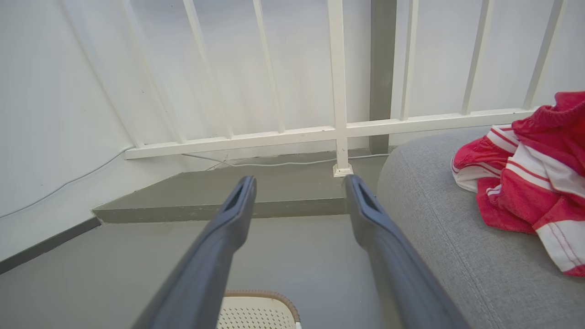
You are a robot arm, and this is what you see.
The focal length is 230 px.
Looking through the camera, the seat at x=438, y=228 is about 29 cm away.
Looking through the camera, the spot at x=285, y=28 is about 83 cm away.
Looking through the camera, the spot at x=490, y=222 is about 24 cm away.
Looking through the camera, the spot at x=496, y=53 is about 78 cm away.
